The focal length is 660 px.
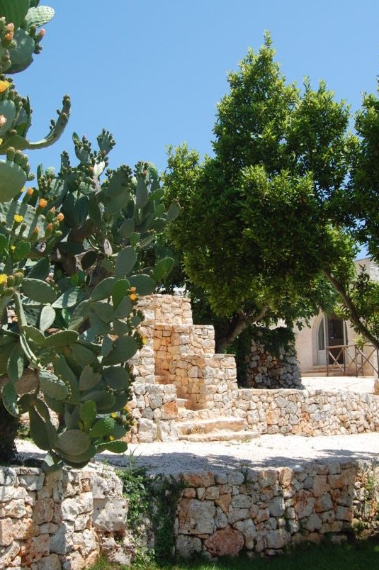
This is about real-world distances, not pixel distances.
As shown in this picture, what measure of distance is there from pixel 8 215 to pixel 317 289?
267 inches

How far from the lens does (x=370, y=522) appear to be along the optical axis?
8865mm

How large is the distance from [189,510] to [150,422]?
4809mm

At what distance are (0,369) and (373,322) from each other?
5452 millimetres

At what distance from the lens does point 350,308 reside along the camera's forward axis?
921 centimetres

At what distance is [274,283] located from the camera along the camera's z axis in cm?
916

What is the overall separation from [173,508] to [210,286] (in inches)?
138

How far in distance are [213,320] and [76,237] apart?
38.3ft

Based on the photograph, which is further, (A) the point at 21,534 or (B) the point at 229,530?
(B) the point at 229,530

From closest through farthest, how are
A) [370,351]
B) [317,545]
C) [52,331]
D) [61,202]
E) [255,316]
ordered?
[61,202], [317,545], [52,331], [255,316], [370,351]

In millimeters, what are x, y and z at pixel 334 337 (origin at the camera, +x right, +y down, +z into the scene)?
(6303, 2270, 29063)

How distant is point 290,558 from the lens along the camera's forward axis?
7.55 metres

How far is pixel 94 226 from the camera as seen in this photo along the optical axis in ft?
22.5

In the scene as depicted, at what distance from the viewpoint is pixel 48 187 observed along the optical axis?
6.36 m

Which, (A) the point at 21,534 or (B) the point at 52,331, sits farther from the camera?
(B) the point at 52,331

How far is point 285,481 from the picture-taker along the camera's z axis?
8.03 meters

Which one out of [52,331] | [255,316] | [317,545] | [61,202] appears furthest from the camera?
[255,316]

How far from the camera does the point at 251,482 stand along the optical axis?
7.69 m

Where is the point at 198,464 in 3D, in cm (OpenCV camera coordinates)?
(11, 226, 840)

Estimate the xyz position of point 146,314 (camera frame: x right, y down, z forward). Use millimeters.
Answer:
(-954, 659, 14901)

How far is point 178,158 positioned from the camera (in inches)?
455

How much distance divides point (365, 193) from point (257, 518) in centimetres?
418
